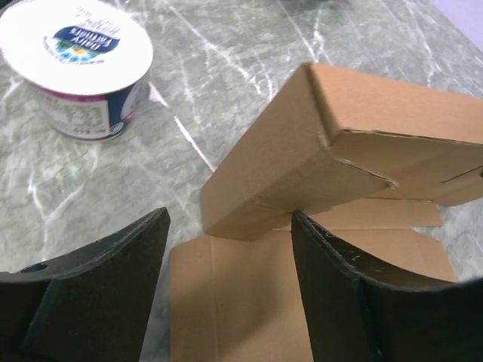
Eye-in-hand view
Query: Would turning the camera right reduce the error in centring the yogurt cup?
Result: No.
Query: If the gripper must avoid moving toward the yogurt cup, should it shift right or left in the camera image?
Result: Right.
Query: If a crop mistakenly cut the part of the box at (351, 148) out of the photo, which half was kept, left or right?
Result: Left.
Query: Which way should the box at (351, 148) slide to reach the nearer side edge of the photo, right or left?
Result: Right.
